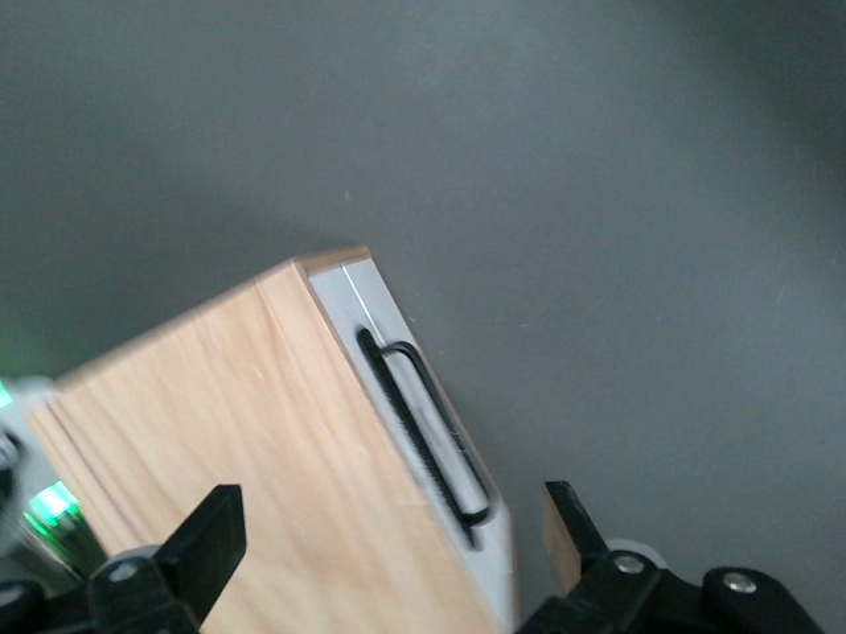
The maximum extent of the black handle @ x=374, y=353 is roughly 16.9 centimetres.
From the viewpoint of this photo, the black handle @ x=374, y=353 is 39.7 centimetres away.
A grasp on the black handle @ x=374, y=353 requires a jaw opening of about 3.6 centimetres.
